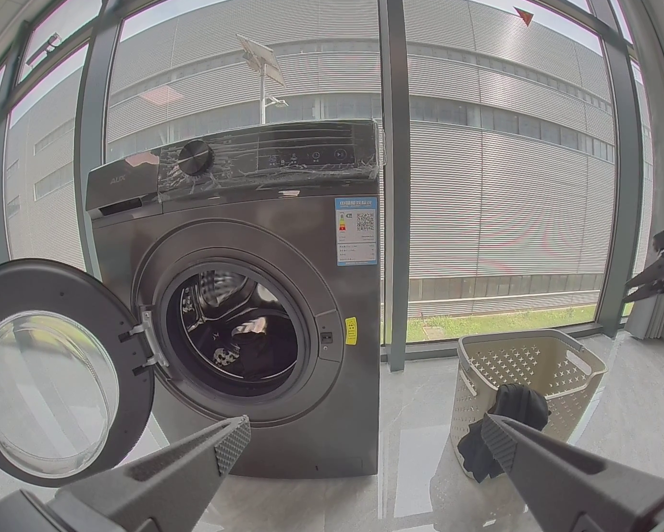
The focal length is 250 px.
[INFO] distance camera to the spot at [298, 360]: 47 cm
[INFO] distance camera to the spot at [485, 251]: 103 cm
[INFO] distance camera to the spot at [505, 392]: 38 cm
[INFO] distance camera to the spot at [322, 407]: 49 cm
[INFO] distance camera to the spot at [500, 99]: 86 cm
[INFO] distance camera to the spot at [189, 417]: 51 cm
